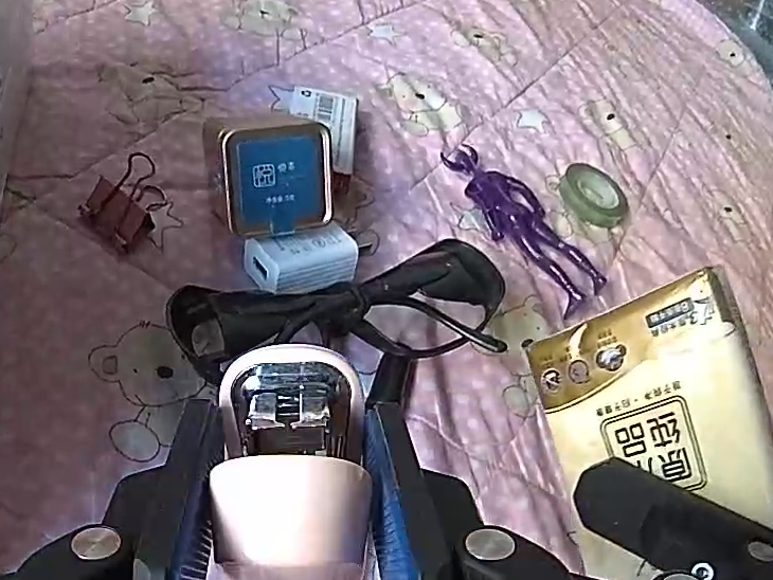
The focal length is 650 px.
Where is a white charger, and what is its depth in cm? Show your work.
Location: (300, 264)
Edges: (245, 271), (358, 249)
Apparent size = √((358 − 245)² + (271 − 249)²) = 115 px
True size ≈ 5.2 cm
Depth = focal length × true size / apparent size = 650 × 5.2 / 115 = 29.4 cm
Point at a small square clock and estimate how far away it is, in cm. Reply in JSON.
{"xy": [276, 178], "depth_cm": 27.5}
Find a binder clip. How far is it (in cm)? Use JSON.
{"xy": [113, 212], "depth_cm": 29.4}
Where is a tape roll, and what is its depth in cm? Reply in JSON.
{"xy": [597, 195], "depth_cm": 39.6}
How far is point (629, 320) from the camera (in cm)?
13.3
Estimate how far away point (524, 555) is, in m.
0.07
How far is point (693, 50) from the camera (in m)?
0.63
